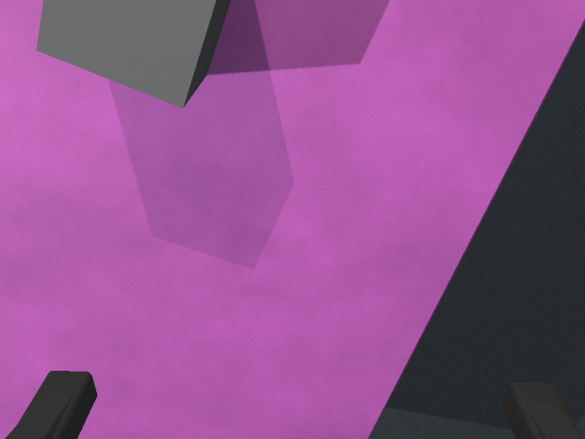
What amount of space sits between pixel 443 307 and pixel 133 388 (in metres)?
1.326

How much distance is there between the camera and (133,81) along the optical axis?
14.6 cm

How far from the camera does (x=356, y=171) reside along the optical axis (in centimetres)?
21.1

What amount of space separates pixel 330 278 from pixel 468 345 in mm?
1471

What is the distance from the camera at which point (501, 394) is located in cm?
166.1

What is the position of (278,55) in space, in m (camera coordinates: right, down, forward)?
(-0.006, -0.065, 0.186)

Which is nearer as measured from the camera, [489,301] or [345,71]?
[345,71]

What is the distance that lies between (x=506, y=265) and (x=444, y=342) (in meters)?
0.335

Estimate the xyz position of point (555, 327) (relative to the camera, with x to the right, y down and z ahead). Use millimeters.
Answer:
(840, 343, 1504)

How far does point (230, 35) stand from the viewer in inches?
7.18

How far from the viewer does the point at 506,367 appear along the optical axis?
159.5 cm

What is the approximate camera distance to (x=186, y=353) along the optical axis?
0.267 m

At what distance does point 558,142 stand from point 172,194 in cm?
123.6

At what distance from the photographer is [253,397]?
11.21 inches

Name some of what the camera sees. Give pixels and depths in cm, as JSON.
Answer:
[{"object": "cube", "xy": [136, 34], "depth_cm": 14.0}]

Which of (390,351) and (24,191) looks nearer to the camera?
(24,191)

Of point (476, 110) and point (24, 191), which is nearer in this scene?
point (476, 110)

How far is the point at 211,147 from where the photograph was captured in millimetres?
206
